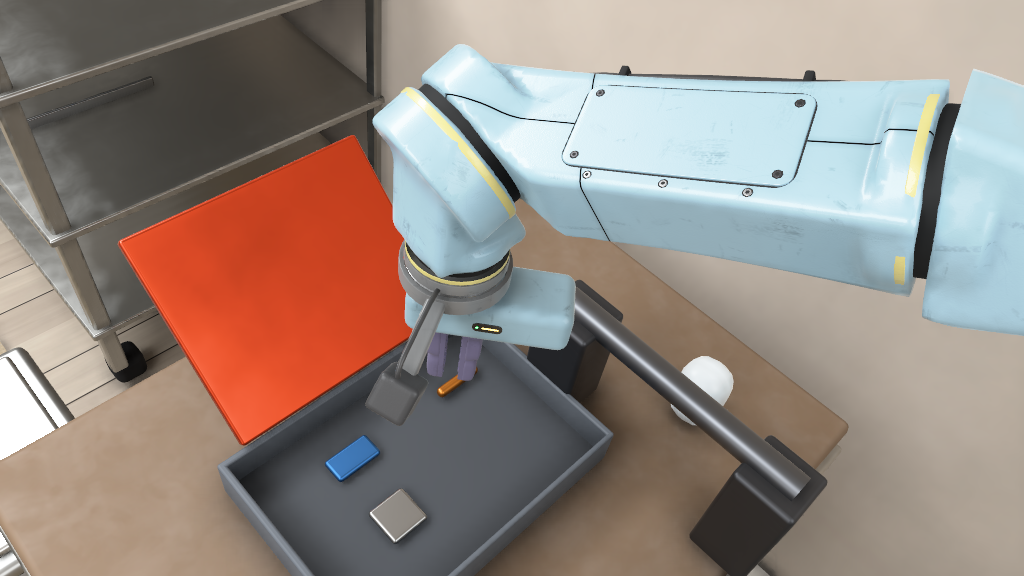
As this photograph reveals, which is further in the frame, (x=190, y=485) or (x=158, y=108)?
(x=158, y=108)

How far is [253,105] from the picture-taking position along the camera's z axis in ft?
5.599

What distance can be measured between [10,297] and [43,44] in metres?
0.879

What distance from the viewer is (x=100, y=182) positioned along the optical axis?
4.922 feet

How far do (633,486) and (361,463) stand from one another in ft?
0.997

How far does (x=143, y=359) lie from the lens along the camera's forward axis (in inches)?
69.90

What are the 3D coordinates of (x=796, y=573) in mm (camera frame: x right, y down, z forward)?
(558, 560, 1537)

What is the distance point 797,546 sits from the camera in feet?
4.904

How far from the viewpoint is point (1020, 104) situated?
10.88 inches

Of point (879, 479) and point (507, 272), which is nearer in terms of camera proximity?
point (507, 272)

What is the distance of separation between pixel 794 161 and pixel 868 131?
28 mm

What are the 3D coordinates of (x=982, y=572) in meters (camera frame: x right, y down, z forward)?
(0.723, 0.437, 1.205)

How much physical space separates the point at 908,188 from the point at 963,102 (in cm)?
3.6

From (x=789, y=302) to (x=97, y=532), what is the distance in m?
0.979

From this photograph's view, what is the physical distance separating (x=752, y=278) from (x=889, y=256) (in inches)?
39.30

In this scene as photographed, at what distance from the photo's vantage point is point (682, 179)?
1.043 ft

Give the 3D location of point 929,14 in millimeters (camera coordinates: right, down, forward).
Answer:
(468, -307, 880)

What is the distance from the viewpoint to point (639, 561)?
829 mm

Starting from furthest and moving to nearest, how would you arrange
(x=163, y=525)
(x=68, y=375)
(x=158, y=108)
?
(x=68, y=375)
(x=158, y=108)
(x=163, y=525)

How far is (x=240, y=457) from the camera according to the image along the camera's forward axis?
0.791m

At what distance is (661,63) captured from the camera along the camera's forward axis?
1179mm

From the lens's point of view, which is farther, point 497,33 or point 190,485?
point 497,33

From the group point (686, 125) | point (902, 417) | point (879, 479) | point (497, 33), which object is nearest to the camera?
point (686, 125)
